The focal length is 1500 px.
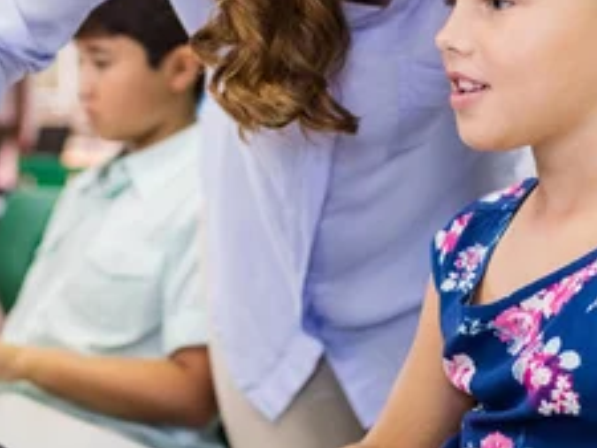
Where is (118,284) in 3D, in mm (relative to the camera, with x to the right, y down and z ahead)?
(-243, 82, 2016)

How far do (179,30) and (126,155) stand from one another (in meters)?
0.20

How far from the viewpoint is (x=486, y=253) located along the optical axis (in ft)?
3.97

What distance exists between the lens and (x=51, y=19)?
4.70 ft

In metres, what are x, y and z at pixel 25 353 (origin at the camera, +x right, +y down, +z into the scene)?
(-0.33, 0.16, 1.83)

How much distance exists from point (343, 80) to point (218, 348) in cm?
35

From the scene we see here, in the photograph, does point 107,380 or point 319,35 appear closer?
point 319,35

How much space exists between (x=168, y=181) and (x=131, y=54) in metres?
0.21

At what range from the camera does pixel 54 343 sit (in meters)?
2.07

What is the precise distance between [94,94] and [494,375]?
3.74 feet

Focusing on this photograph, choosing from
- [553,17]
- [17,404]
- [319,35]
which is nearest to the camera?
[553,17]

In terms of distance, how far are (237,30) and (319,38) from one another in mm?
78

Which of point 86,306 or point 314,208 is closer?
point 314,208

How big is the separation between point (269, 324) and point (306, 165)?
18 centimetres

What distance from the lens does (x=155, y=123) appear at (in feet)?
7.07

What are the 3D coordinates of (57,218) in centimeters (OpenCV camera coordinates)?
(-37, -1, 230)

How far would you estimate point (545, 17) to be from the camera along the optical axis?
109 cm

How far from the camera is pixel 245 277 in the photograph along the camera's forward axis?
5.15 ft

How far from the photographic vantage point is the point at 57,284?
2157 mm

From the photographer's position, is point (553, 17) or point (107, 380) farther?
point (107, 380)

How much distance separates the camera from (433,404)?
1222 millimetres

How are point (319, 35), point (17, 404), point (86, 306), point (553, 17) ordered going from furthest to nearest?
point (86, 306) → point (17, 404) → point (319, 35) → point (553, 17)

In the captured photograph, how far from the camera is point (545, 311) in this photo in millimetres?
1095
